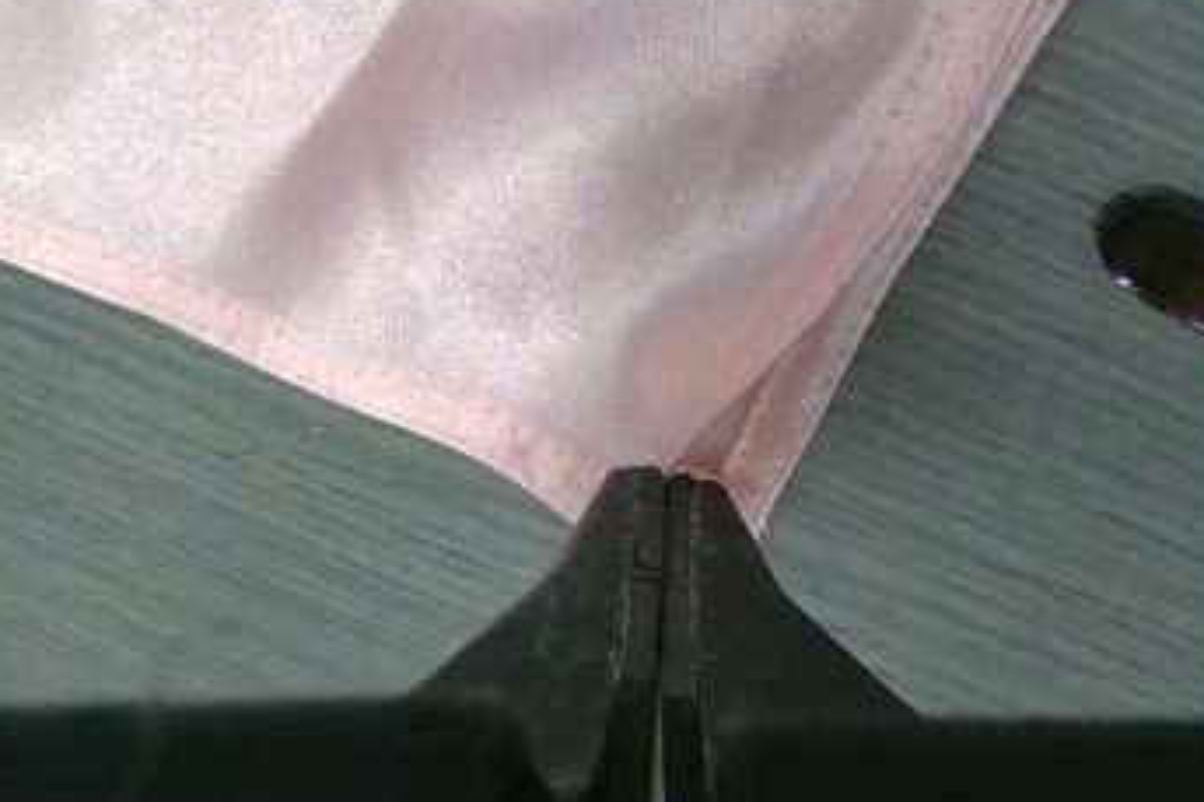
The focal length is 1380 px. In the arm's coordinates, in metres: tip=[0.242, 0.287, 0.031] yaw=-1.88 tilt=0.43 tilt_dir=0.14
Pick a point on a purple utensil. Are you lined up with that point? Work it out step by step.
Purple utensil: at (1198, 264)
Where the gripper would land: (695, 436)
Gap right in the picture ~ 0.052 m
Gap up in the picture ~ 0.027 m
Picture right, in the arm's axes = (cos(yaw), sin(yaw)) = (cos(-1.88), sin(-1.88)) = (-0.304, -0.953)
Picture up, in the arm's axes = (-sin(yaw), cos(yaw)) = (0.953, -0.304)
Move = gap right * picture right + gap up * picture up = 0.052 * (-0.304, -0.953) + 0.027 * (0.953, -0.304) = (0.010, -0.058) m
New position = tip + move = (0.242, 0.287) + (0.010, -0.058) = (0.252, 0.229) m
Length of the move = sqrt(0.010**2 + (-0.058)**2) = 0.059 m
Lined up (within 0.02 m)? 0.059 >= 0.02, so no
